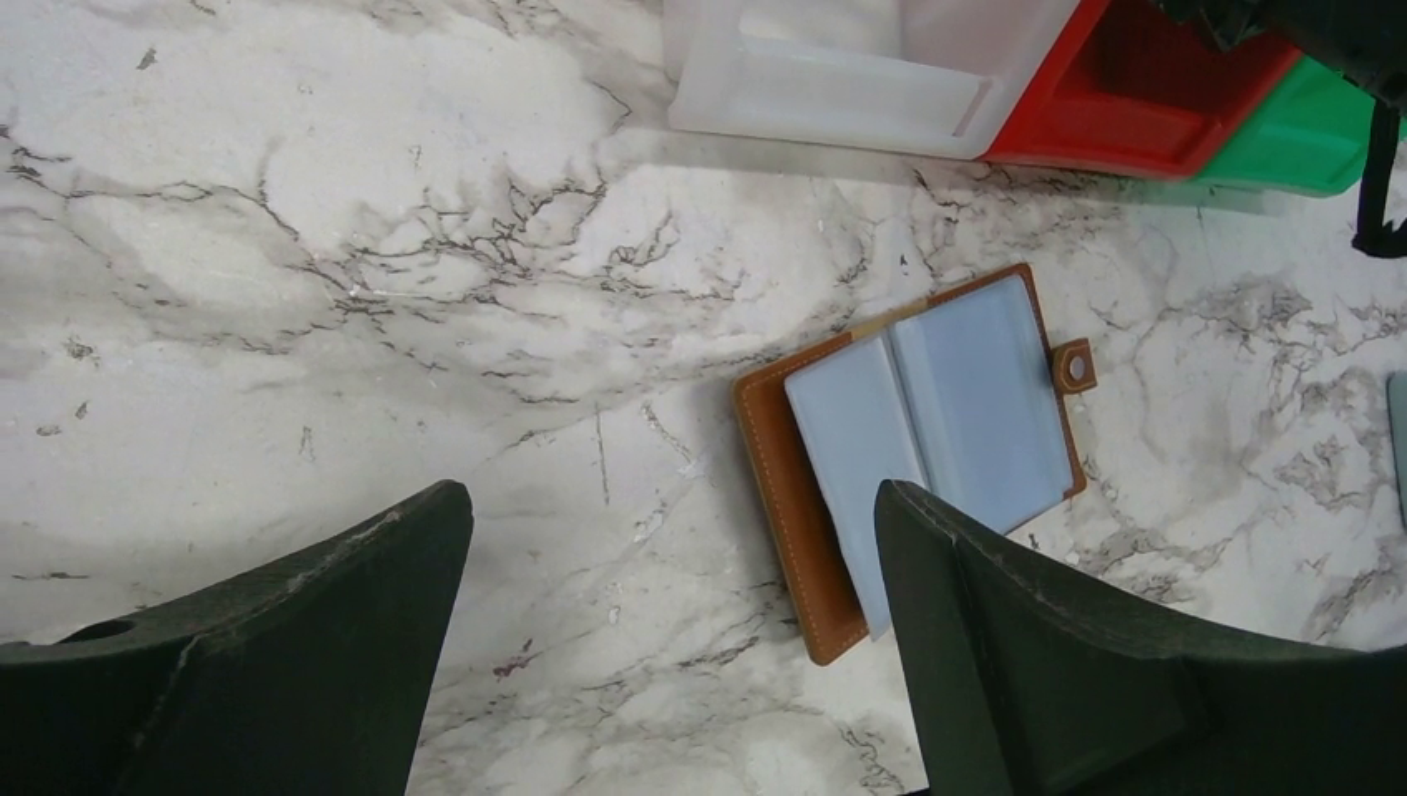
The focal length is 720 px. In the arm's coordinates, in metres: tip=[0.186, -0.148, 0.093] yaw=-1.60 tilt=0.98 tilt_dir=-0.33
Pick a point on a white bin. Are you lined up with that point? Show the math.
White bin: at (896, 75)
Going straight down, the gripper lands at: (574, 477)
Gap right in the picture ≈ 0.087 m
Gap up in the picture ≈ 0.125 m
Picture right, in the arm's axes = (cos(yaw), sin(yaw)) = (cos(-1.60), sin(-1.60)) = (-0.029, -1.000)
Picture up, in the arm's axes = (-sin(yaw), cos(yaw)) = (1.000, -0.029)
Move = gap right * picture right + gap up * picture up = 0.087 * (-0.029, -1.000) + 0.125 * (1.000, -0.029) = (0.122, -0.091) m
New position = tip + move = (0.186, -0.148) + (0.122, -0.091) = (0.308, -0.239) m
Distance to move = sqrt(0.122^2 + (-0.091)^2) = 0.152 m
Lined up (within 0.02 m)? 0.152 >= 0.02, so no
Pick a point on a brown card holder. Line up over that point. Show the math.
Brown card holder: at (798, 514)
Going straight down, the gripper lands at: (574, 477)
Gap right in the picture ≈ 0.072 m
Gap up in the picture ≈ -0.013 m
Picture right, in the arm's axes = (cos(yaw), sin(yaw)) = (cos(-1.60), sin(-1.60)) = (-0.029, -1.000)
Picture up, in the arm's axes = (-sin(yaw), cos(yaw)) = (1.000, -0.029)
Move = gap right * picture right + gap up * picture up = 0.072 * (-0.029, -1.000) + (-0.013) * (1.000, -0.029) = (-0.015, -0.072) m
New position = tip + move = (0.186, -0.148) + (-0.015, -0.072) = (0.171, -0.220) m
Distance to move = sqrt((-0.015)^2 + (-0.072)^2) = 0.074 m
Lined up before moving (within 0.02 m)? 0.074 >= 0.02, so no
